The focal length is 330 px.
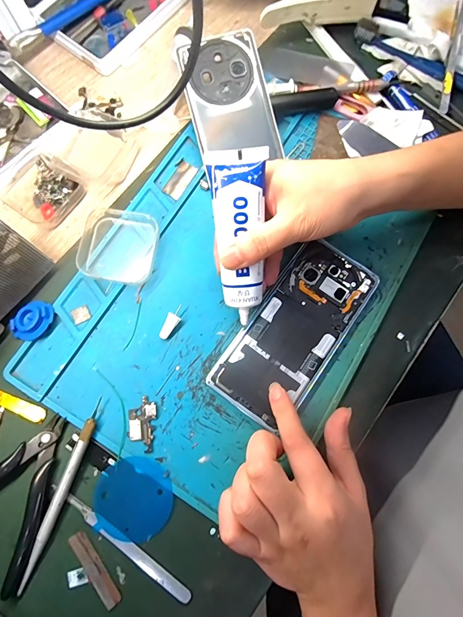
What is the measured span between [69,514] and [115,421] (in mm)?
75

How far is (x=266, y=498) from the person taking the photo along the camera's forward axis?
20.4cm

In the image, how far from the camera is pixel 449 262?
0.999 ft

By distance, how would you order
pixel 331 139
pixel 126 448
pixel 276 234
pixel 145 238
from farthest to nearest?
pixel 331 139
pixel 145 238
pixel 126 448
pixel 276 234

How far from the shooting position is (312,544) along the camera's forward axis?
8.25 inches

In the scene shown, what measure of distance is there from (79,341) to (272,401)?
167 mm

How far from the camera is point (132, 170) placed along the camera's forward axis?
31.3cm

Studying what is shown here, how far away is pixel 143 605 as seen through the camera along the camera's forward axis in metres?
0.239

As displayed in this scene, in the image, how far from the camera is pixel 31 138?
0.314 m

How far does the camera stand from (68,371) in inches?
10.60

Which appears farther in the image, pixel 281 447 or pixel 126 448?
pixel 126 448

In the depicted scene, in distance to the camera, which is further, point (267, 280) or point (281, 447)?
point (267, 280)

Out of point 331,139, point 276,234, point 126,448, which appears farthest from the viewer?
point 331,139

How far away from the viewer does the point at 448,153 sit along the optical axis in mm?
227

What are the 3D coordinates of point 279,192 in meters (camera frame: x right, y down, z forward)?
(0.034, -0.084, 0.236)

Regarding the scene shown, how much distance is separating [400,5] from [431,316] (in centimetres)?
35.3

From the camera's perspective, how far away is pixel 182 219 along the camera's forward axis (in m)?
0.303

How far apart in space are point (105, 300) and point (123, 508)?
6.56 inches

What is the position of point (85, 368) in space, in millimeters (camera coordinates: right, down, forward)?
(-122, 50, 270)

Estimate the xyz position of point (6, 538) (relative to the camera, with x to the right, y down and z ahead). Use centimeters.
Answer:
(-17.0, 17.3, 24.3)

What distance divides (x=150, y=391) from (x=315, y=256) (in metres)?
0.185

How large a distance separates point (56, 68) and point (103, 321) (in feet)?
0.919

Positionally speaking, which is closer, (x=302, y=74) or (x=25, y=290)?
(x=25, y=290)
